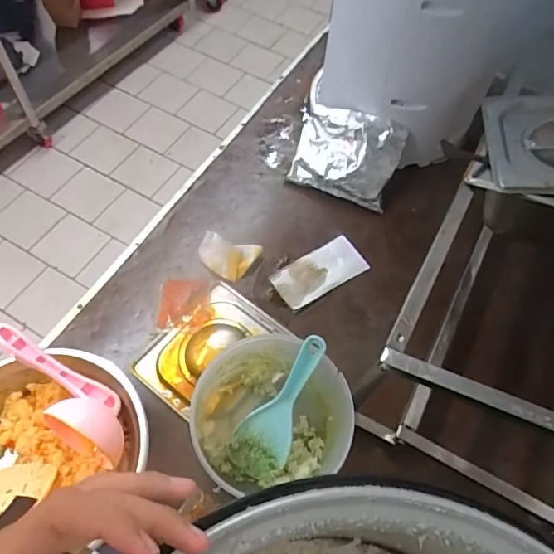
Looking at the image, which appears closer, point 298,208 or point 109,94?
point 298,208

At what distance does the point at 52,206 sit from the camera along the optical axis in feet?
5.241

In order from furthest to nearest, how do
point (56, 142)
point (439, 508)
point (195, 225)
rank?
point (56, 142), point (195, 225), point (439, 508)

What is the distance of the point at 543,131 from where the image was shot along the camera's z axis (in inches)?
21.07

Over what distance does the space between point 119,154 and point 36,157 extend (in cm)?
28.0

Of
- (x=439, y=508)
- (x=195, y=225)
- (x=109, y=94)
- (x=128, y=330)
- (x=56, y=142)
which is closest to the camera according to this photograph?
(x=439, y=508)

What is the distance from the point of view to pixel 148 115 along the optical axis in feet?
6.017

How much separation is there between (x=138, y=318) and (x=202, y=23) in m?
1.766

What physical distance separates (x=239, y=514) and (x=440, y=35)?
0.621 metres

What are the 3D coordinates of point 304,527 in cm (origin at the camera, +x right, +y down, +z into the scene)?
(1.5, 13.8, 25.7)

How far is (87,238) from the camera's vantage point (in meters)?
1.566

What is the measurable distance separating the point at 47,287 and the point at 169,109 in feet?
2.768

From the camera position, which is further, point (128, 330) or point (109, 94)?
point (109, 94)

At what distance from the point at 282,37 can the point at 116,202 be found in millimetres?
1043

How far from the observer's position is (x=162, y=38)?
6.595ft

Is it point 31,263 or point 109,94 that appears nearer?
point 31,263

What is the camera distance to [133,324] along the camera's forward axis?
2.157 feet

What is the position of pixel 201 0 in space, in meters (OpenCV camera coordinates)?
(-0.339, -1.250, 2.111)

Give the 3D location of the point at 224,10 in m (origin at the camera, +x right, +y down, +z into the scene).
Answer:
(-0.241, -1.221, 2.139)

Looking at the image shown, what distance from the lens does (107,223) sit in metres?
1.586

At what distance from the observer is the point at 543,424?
358 mm

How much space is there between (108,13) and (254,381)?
1815mm

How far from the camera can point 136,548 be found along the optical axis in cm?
20.1
